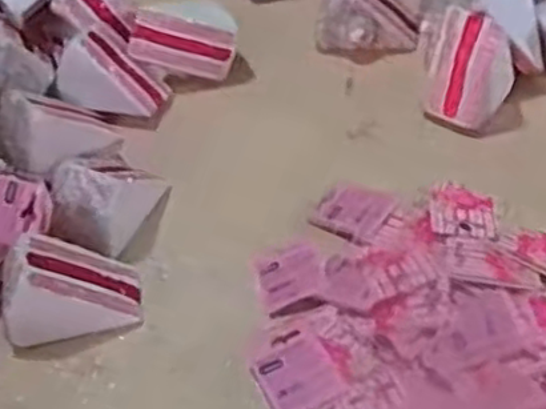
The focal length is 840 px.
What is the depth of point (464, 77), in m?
0.632
